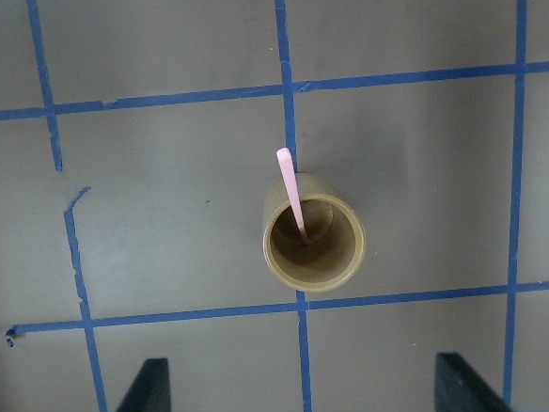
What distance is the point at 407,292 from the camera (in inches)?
19.37

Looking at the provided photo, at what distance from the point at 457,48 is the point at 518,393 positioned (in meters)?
0.408

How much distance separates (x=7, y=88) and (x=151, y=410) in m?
0.434

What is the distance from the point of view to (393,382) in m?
0.517

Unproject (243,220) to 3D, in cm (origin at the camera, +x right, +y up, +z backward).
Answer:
(-3.3, -1.6, -47.1)

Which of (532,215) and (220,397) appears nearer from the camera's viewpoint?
(532,215)

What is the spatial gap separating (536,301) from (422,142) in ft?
0.755

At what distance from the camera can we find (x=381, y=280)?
48.8 centimetres

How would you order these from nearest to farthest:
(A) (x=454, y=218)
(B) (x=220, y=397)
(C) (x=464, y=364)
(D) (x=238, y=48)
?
(C) (x=464, y=364) → (D) (x=238, y=48) → (A) (x=454, y=218) → (B) (x=220, y=397)

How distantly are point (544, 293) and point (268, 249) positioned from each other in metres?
0.350

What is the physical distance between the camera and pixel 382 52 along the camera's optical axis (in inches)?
17.12

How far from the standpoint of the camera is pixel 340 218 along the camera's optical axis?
0.418 meters

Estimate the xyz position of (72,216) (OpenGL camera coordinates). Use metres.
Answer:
(-0.218, -0.012, -0.468)

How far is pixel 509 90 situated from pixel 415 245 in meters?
0.186

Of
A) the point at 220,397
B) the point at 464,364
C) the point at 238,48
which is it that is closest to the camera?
the point at 464,364

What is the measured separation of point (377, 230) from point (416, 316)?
11.4cm

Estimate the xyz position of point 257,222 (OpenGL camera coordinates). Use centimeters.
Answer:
(-1.9, -1.8, -47.2)

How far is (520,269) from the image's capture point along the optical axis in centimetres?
48.8

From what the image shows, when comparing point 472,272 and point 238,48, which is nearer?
point 238,48

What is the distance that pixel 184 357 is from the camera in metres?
0.506

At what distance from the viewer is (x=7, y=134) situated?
1.472ft

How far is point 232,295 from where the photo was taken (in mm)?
490

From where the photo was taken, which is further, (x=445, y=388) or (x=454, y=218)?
(x=454, y=218)
